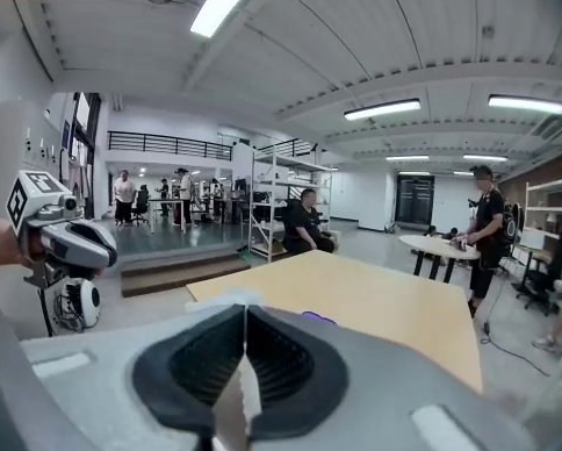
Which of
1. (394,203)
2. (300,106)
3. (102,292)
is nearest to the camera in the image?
(102,292)

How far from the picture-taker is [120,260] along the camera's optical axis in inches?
74.73

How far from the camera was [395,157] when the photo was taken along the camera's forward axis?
15.854ft

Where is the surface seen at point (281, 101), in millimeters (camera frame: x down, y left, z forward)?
(-2336, -89, 2920)

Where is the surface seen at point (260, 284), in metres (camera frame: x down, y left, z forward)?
(0.278, 0.090, 0.805)

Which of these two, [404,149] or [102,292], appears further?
[404,149]

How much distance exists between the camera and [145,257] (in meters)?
2.157

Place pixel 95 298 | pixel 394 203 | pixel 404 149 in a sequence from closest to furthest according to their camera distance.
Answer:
pixel 95 298 → pixel 404 149 → pixel 394 203

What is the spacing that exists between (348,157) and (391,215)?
324.0cm

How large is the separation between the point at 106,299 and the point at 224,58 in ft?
11.038

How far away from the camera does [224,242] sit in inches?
129.96

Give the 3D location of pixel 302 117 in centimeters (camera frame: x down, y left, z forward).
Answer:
(-243.5, -56.2, 366.0)

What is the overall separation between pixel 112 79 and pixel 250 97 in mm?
2290

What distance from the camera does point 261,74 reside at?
209.1 centimetres

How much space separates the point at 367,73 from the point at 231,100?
226.8cm

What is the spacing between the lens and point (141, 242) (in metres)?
2.618

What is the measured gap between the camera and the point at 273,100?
2881 mm

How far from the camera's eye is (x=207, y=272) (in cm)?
230.3

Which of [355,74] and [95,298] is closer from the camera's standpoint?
[95,298]

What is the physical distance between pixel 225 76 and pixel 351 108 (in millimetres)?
2432

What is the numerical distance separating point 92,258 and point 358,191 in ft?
25.942

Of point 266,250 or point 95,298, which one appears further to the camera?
point 266,250

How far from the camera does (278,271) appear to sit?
96.4 centimetres
